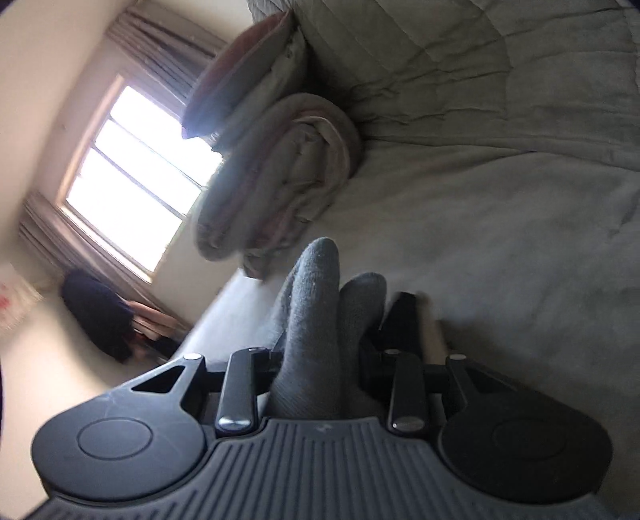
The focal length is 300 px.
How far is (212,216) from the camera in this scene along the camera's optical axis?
2.269 ft

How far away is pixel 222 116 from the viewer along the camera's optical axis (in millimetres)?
625

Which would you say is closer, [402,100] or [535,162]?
[535,162]

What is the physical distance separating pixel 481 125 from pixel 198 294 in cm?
247.4

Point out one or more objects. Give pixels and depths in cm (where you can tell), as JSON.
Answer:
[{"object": "dark bag", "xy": [100, 316], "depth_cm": 194.7}, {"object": "window", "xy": [136, 180]}]

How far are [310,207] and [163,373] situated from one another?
0.642 metres

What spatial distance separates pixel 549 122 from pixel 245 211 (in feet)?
2.162

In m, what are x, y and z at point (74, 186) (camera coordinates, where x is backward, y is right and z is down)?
(-1.969, -2.301, -0.735)

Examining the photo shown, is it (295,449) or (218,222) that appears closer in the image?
(295,449)

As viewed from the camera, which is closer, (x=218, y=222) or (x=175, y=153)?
(x=218, y=222)

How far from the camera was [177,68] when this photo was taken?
1.609 metres

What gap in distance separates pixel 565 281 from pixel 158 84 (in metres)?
2.572

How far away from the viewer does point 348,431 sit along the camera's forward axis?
5.5 cm

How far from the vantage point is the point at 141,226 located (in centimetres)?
222.9

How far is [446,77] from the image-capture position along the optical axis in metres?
0.323

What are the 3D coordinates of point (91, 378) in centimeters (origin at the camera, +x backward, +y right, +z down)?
(-171.3, -185.2, 90.1)

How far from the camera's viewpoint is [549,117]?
0.561ft

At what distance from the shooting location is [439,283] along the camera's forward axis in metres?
0.223
